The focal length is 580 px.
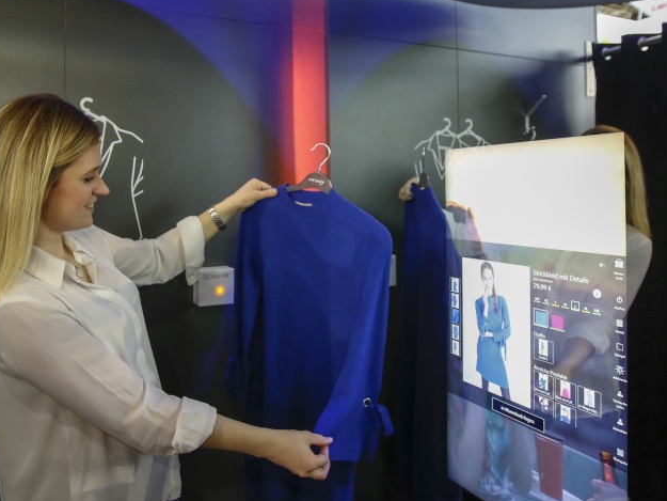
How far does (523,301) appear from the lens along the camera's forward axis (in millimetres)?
1249

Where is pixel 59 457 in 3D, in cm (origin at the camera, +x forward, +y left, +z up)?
(124, 61, -46)

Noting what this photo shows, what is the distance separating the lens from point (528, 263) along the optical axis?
124cm

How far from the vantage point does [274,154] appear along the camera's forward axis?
2.06 metres

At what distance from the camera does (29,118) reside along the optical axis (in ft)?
3.80

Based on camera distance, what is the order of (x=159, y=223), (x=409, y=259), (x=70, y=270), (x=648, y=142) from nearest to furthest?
(x=648, y=142) < (x=70, y=270) < (x=409, y=259) < (x=159, y=223)

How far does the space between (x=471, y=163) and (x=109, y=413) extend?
95cm

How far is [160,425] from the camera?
3.76 feet

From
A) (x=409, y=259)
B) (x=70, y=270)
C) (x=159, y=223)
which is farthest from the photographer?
(x=159, y=223)

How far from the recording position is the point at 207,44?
1931 millimetres

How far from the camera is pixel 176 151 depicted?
190cm

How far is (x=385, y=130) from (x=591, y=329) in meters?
0.75

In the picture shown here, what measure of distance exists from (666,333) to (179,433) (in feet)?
2.94

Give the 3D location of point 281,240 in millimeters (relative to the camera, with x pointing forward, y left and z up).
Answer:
(1649, 151, 27)

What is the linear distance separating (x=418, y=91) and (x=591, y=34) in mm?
453

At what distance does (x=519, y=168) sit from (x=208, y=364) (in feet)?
4.06

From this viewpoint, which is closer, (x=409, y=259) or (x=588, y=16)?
(x=588, y=16)

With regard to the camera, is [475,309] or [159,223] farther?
[159,223]

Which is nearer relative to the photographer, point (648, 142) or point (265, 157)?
point (648, 142)

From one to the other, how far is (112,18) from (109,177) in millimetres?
504

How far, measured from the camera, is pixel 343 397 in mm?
1475

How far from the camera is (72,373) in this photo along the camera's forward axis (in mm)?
1091

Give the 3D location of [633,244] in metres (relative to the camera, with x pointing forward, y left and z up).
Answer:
(1.04, -0.50, 0.01)
